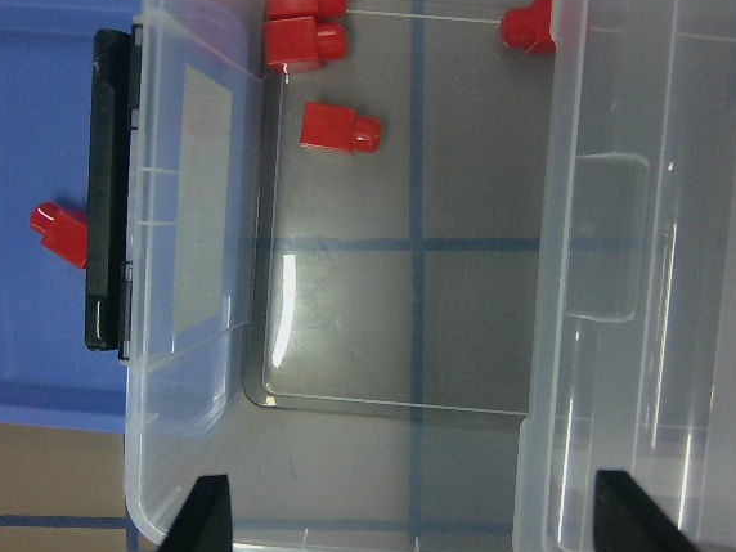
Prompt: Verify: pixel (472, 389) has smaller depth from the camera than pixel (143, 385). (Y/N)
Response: N.

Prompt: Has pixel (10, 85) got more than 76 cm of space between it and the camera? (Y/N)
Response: N.

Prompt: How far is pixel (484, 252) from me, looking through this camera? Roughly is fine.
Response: 45 cm.

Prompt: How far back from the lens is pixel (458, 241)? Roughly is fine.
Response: 45 cm.

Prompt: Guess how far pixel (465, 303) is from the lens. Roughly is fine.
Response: 46 cm.

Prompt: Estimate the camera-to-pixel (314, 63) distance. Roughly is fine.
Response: 42 cm.

